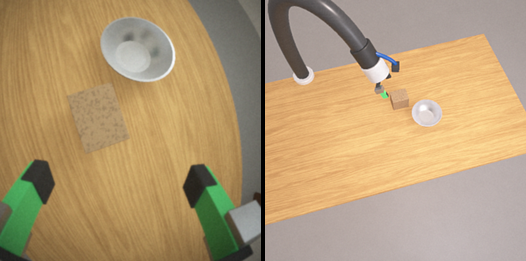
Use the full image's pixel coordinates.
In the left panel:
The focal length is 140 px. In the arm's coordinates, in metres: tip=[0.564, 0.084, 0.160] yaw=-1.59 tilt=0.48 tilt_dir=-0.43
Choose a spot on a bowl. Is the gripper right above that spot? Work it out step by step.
Bowl: pixel (137, 49)
Where the gripper would land: (101, 148)
Gap right in the image ≈ 0.055 m
Gap up in the image ≈ 0.173 m
Image right, in the arm's axes = (cos(yaw), sin(yaw)) = (cos(-1.59), sin(-1.59)) = (-0.019, -1.000)
Image up, in the arm's axes = (-sin(yaw), cos(yaw)) = (1.000, -0.019)
Move = gap right * image right + gap up * image up = 0.055 * (-0.019, -1.000) + 0.173 * (1.000, -0.019) = (0.172, -0.058) m
Target = tip + move = (0.564, 0.084) + (0.172, -0.058) = (0.736, 0.026) m
Length of the move = sqrt(0.172^2 + (-0.058)^2) = 0.182 m
Lined up (within 0.02 m)? 0.182 >= 0.02, so no
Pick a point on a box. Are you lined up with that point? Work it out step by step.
Box: pixel (97, 117)
Where the gripper would land: (101, 148)
Gap right in the image ≈ -0.011 m
Gap up in the image ≈ 0.043 m
Image right, in the arm's axes = (cos(yaw), sin(yaw)) = (cos(-1.59), sin(-1.59)) = (-0.019, -1.000)
Image up, in the arm's axes = (-sin(yaw), cos(yaw)) = (1.000, -0.019)
Move = gap right * image right + gap up * image up = -0.011 * (-0.019, -1.000) + 0.043 * (1.000, -0.019) = (0.043, 0.010) m
Target = tip + move = (0.564, 0.084) + (0.043, 0.010) = (0.607, 0.094) m
Length of the move = sqrt(0.043^2 + 0.010^2) = 0.044 m
Lined up (within 0.02 m)? 0.044 >= 0.02, so no
